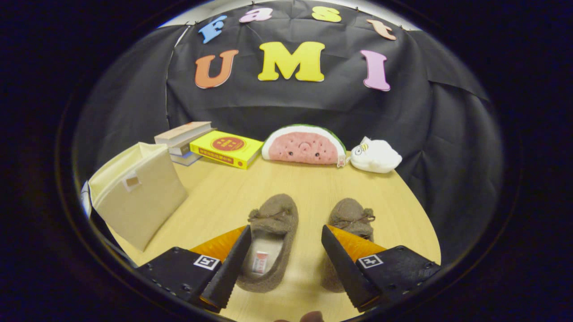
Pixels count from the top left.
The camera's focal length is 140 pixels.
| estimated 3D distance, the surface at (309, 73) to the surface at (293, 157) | 20.7in |
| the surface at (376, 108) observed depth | 24.8in |
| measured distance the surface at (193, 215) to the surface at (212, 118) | 29.4in |
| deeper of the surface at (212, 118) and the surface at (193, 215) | the surface at (212, 118) |
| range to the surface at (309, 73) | 23.6in |
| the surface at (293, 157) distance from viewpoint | 19.7in |
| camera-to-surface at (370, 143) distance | 18.6in |
